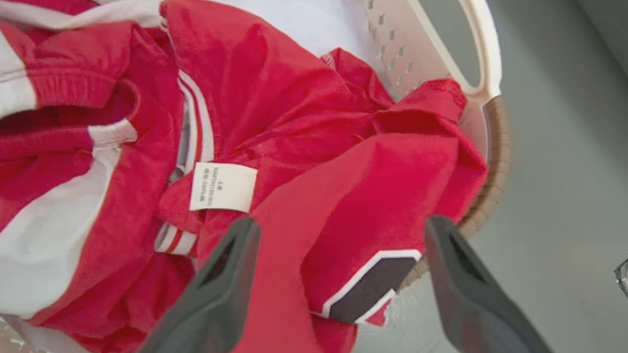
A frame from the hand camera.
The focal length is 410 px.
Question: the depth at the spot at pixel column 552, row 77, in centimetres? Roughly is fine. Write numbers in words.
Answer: forty-one centimetres

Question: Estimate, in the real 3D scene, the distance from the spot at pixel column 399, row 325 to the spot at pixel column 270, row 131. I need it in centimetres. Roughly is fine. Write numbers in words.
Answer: twenty centimetres

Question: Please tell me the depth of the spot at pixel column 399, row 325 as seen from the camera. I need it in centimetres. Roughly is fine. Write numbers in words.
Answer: thirty-three centimetres

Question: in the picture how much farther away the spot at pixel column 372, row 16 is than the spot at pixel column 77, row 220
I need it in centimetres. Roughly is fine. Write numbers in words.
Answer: nine centimetres

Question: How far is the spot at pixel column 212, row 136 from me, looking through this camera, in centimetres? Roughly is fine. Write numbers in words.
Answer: twenty-four centimetres

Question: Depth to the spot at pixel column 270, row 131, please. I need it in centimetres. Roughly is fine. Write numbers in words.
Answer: twenty-three centimetres

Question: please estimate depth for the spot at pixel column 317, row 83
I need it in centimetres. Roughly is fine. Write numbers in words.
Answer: twenty-four centimetres

